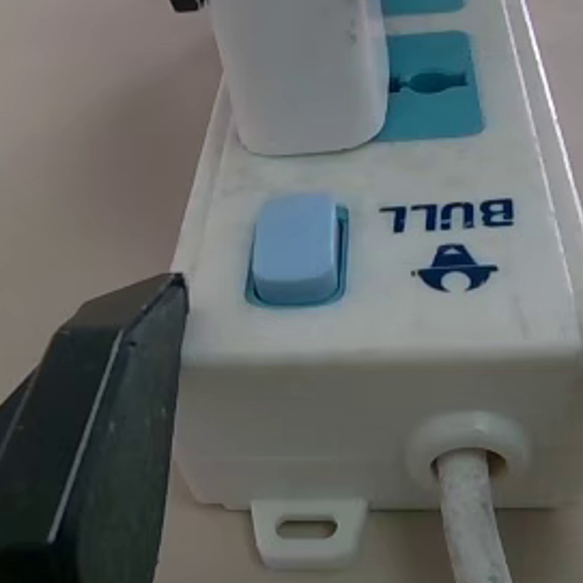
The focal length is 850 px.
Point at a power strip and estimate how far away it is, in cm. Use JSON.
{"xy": [457, 332], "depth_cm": 10.4}
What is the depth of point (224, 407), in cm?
11.0
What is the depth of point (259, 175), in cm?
13.3
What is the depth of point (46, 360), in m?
0.080
